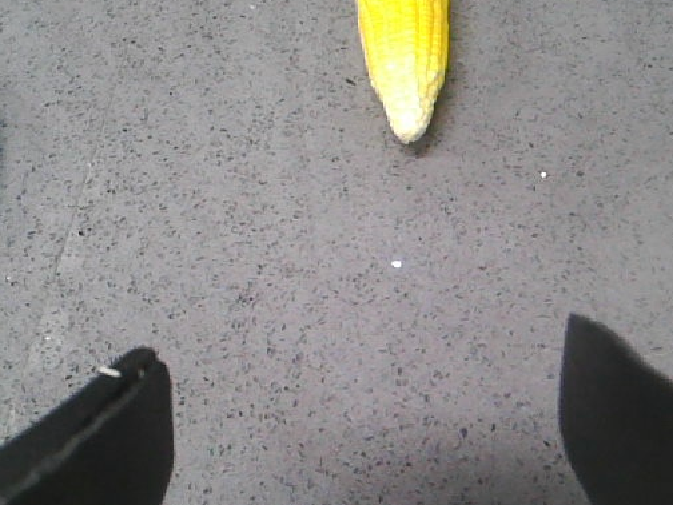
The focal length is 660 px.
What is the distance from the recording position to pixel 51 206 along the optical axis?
310 mm

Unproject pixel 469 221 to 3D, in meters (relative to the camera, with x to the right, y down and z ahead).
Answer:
(0.061, -0.014, 0.302)

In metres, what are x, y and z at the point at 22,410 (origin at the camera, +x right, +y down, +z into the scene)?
(-0.121, 0.061, 0.265)

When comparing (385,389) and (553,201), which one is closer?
(385,389)

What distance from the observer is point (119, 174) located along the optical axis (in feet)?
1.045

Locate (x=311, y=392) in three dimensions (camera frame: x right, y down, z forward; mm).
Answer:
(-10, 55, 265)

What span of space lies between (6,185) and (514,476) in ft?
0.848

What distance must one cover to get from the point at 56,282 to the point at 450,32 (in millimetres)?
241

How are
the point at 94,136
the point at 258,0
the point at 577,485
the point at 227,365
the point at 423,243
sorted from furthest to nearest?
the point at 258,0 > the point at 94,136 > the point at 423,243 > the point at 227,365 > the point at 577,485

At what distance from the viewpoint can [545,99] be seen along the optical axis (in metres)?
0.337

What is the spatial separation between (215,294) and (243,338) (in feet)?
0.079

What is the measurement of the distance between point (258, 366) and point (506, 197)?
0.138 metres

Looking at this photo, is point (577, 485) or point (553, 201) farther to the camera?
point (553, 201)

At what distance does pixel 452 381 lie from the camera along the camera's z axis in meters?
0.266

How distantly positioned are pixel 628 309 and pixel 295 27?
0.749 ft

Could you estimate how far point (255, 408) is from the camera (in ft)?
0.862

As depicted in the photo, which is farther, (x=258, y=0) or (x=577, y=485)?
(x=258, y=0)

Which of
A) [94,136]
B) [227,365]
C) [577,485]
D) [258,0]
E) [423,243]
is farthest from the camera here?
[258,0]

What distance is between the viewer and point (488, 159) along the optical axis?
0.319 metres

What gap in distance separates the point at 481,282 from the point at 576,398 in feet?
0.580

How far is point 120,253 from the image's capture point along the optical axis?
29.8 cm

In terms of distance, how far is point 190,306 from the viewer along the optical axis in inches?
11.19

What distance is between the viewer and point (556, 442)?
0.254 metres
